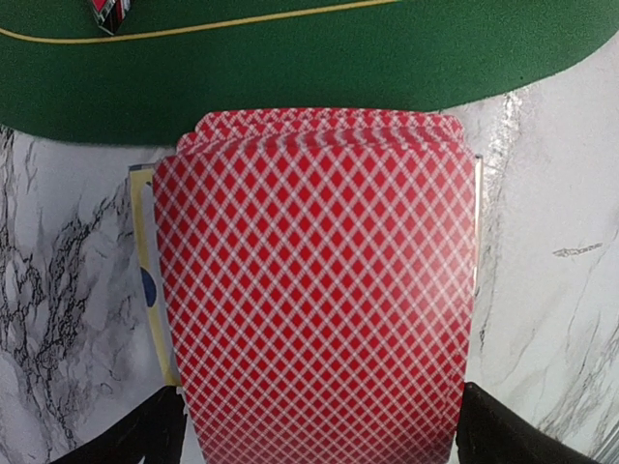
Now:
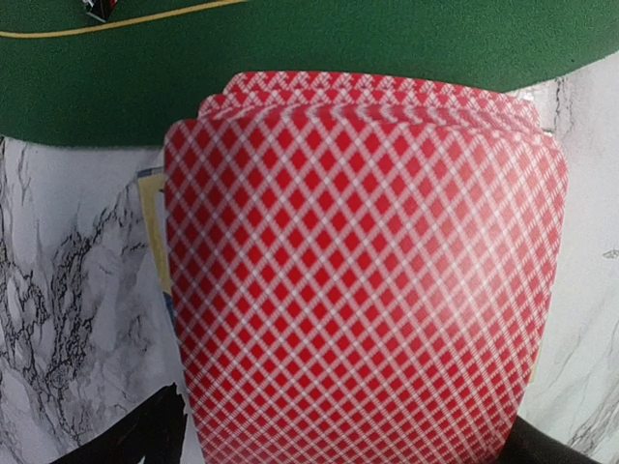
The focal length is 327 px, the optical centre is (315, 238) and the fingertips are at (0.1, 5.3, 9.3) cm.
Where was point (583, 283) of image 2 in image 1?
[534, 279]
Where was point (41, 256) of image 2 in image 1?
[41, 241]
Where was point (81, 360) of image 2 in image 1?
[72, 339]
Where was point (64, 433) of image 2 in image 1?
[49, 415]
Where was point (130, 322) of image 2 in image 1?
[120, 302]
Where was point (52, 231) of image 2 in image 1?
[54, 218]
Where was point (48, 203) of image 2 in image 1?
[52, 192]
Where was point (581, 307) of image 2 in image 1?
[534, 301]
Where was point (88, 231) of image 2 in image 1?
[88, 218]
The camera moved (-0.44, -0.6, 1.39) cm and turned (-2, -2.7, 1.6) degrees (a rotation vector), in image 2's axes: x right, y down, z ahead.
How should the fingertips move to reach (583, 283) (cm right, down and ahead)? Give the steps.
Match in image 1: (534, 279)
Lens distortion: too large to triangulate
Depth ≈ 8.2 cm
Right of the camera ≈ 8.9 cm
Down from the camera ≈ 1.5 cm
Offset = (right, down, depth) − fingertips = (8.9, 1.5, 8.2) − (0.1, 5.3, 9.3) = (8.8, -3.8, -1.1) cm
Is that point where the fingertips would close? no
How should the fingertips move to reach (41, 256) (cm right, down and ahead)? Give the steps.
Match in image 1: (41, 241)
Lens distortion: too large to triangulate
Depth ≈ 8.9 cm
Right of the camera ≈ -9.9 cm
Down from the camera ≈ 0.6 cm
Offset = (right, down, depth) − fingertips = (-9.9, 0.6, 8.9) − (0.1, 5.3, 9.3) = (-10.0, -4.7, -0.4) cm
Is that point where the fingertips would close? no
